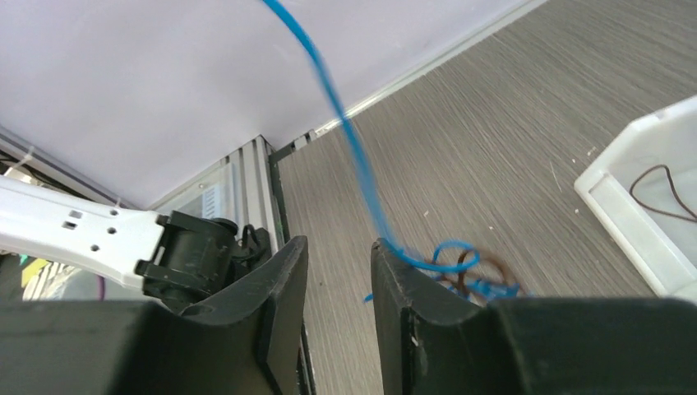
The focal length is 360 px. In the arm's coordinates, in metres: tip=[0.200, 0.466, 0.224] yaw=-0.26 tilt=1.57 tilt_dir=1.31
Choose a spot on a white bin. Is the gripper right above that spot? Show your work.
White bin: at (654, 236)
Where the gripper would land: (449, 369)
Offset right in the image ≈ 0.161 m
Offset up in the image ≈ 0.051 m
Image right, in the arm's axes = (cos(yaw), sin(yaw)) = (cos(-0.26), sin(-0.26)) = (0.966, -0.257)
Image up, in the arm's axes = (-sin(yaw), cos(yaw)) = (0.257, 0.966)
Move = offset right × image right + offset up × image up = 0.161 × (0.966, -0.257) + 0.051 × (0.257, 0.966) = (0.169, 0.008) m
Goal = tip + move = (0.200, 0.466) + (0.169, 0.008) = (0.369, 0.474) m
Length of the move = √(0.169² + 0.008²) = 0.169 m
Lined up (within 0.02 m)? 0.169 ≥ 0.02, so no
